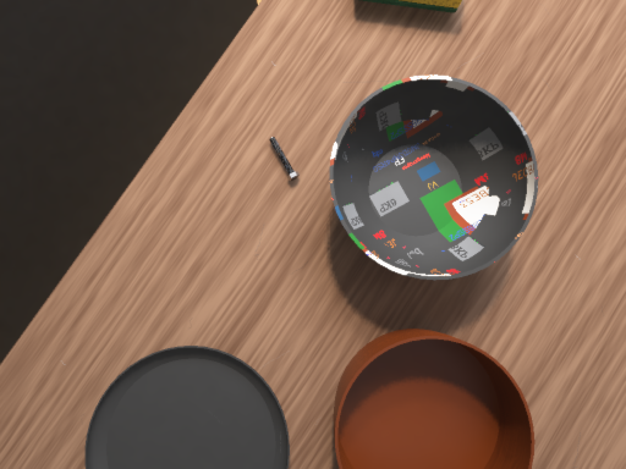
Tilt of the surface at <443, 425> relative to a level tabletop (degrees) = 0 degrees
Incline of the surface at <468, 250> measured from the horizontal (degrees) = 57 degrees
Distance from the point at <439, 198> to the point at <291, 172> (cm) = 13.2 centimeters
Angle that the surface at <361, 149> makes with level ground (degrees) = 48 degrees
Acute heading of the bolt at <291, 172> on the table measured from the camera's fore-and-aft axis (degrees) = 29 degrees
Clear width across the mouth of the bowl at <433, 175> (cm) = 15.0 centimeters
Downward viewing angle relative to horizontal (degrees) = 85 degrees
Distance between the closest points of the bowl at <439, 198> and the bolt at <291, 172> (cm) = 4.3 centimeters
